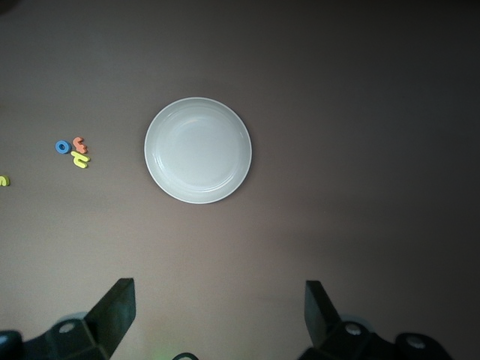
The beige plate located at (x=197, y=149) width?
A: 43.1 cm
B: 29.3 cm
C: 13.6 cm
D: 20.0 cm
D

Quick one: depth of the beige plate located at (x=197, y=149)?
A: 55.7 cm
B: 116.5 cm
A

